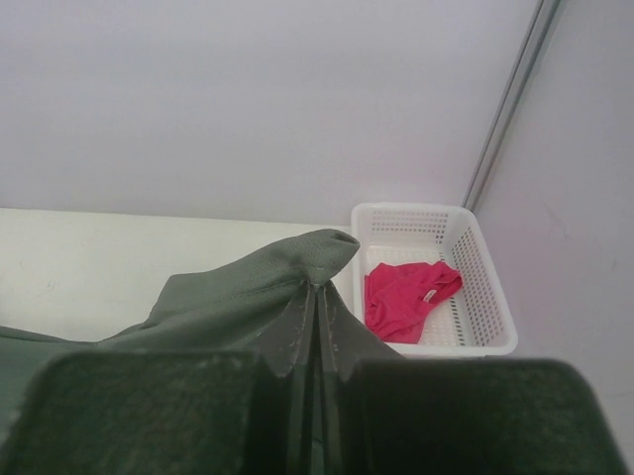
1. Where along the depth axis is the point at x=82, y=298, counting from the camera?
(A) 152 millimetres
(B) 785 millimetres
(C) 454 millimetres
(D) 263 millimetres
B
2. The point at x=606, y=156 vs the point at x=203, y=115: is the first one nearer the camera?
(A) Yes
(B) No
A
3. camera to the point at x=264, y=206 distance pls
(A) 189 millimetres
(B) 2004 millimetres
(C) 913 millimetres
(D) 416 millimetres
C
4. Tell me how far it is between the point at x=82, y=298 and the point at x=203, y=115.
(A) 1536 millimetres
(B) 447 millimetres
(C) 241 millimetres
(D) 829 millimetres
B
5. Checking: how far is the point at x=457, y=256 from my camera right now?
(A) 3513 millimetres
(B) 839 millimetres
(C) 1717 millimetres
B
